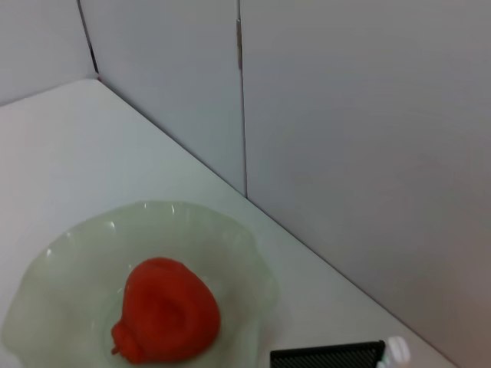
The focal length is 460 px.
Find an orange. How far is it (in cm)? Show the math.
Location: (165, 322)
Edges: (122, 302), (218, 331)
Size in the image = √((218 − 122)² + (331 − 302)²) = 100 px
True size ≈ 8.4 cm
Depth = focal length × true size ÷ size in the image = 460 × 8.4 ÷ 100 = 38.6 cm
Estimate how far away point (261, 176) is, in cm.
49.7
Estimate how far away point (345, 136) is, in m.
0.363
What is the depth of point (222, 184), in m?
0.568
